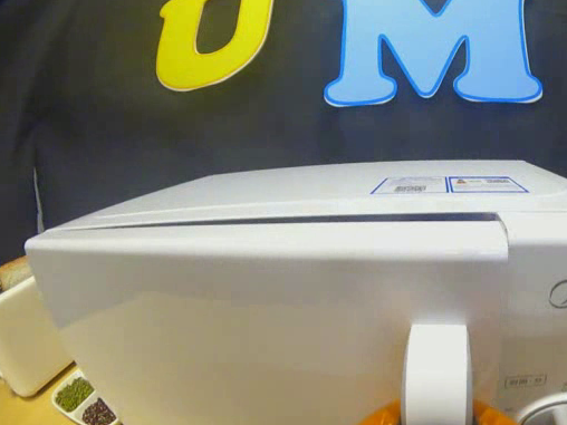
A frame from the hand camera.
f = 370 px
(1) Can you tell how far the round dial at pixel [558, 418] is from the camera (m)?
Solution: 0.090 metres
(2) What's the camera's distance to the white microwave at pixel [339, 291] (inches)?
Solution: 4.7 inches
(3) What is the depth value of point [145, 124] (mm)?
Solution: 707 millimetres
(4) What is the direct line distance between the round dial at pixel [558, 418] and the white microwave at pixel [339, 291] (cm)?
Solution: 10.7 centimetres
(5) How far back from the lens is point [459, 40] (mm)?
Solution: 469 millimetres
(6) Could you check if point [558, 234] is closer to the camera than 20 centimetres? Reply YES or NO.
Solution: YES
